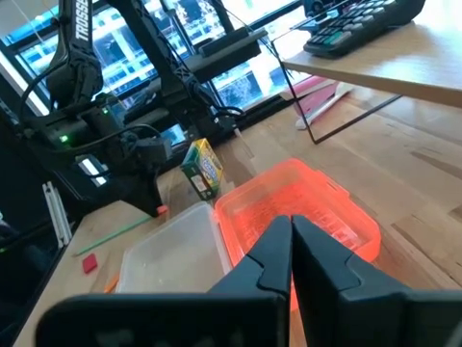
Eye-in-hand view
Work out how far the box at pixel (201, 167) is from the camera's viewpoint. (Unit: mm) 515 mm.
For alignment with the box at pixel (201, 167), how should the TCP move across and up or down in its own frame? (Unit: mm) Left: 114 mm and down: 114 mm.
